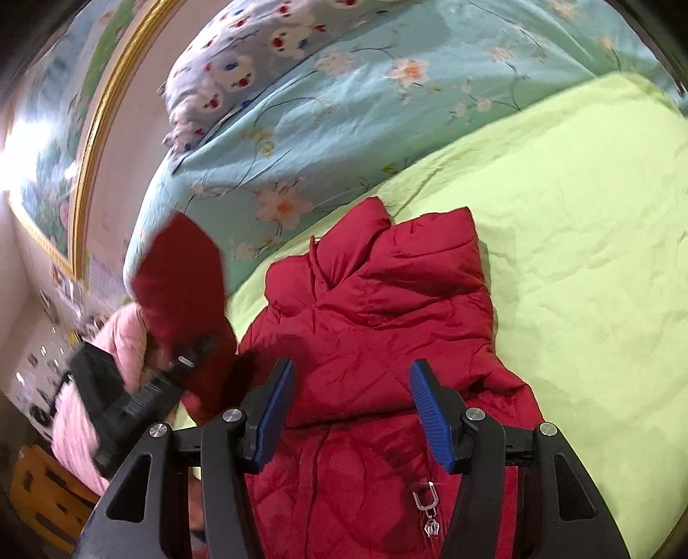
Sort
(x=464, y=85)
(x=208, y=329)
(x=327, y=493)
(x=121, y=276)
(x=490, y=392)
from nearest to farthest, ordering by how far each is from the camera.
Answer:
1. (x=490, y=392)
2. (x=327, y=493)
3. (x=208, y=329)
4. (x=464, y=85)
5. (x=121, y=276)

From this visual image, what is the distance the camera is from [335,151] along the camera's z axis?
374 mm

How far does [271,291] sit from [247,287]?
160 millimetres

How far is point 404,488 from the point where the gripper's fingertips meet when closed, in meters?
0.119

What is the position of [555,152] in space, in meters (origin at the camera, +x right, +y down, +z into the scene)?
(0.270, -0.186, 0.227)

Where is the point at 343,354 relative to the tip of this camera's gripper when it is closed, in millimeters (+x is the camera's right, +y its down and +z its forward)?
(-6, 24, 140)

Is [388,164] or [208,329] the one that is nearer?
[208,329]

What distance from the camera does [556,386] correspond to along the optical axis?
0.471 ft

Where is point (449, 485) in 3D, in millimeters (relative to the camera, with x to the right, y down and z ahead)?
(69, 131, 137)

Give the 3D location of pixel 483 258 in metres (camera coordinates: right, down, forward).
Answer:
(0.145, -0.039, 0.255)

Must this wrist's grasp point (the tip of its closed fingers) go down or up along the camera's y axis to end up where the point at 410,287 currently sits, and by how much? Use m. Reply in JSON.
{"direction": "up", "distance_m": 0.044}

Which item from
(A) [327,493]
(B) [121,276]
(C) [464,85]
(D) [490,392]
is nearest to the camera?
(D) [490,392]

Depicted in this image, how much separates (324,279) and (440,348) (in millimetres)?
224

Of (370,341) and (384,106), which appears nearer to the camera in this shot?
(370,341)

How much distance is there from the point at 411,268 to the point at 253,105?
0.396m

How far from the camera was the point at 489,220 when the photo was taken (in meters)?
0.270

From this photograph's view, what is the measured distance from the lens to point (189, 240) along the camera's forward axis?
0.663 ft

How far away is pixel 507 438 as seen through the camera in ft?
0.201

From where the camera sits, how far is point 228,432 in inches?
2.59

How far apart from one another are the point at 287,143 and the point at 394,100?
0.607ft

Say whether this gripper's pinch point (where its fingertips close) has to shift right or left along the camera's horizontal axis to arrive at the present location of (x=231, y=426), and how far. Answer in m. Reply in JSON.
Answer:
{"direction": "left", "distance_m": 0.037}

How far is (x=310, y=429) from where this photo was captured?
27.2 centimetres

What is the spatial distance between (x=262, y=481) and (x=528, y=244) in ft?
1.337

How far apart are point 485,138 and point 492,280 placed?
242 mm

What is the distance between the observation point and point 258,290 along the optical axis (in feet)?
1.844

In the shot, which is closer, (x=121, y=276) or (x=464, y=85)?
(x=464, y=85)

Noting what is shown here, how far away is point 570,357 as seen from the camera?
0.474 ft
